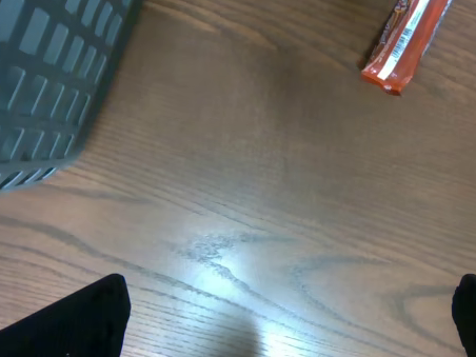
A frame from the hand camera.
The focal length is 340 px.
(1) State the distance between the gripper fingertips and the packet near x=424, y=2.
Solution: ~0.327m.
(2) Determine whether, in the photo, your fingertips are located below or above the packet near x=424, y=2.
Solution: Below.
